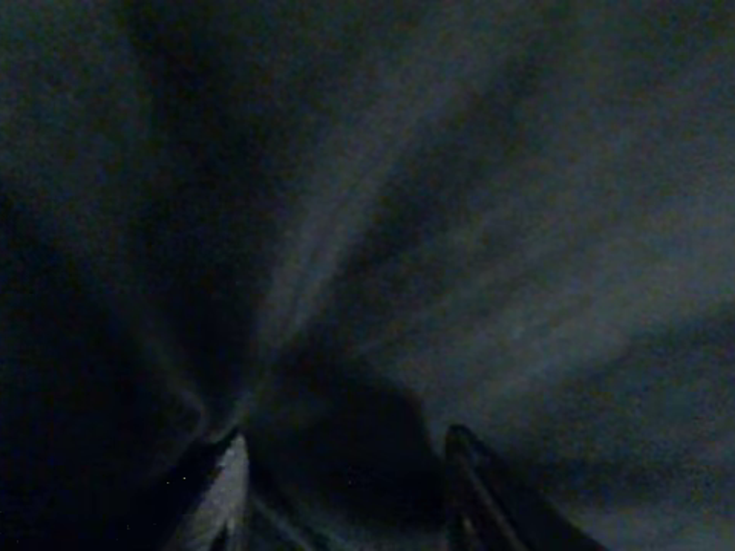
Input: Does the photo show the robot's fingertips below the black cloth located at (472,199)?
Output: Yes.
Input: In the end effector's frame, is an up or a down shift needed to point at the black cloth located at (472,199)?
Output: You'd move up.
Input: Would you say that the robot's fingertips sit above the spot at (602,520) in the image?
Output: Yes.
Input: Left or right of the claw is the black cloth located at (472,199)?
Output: Right.
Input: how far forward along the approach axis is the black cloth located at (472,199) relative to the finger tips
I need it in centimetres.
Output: Around 3.7cm forward.
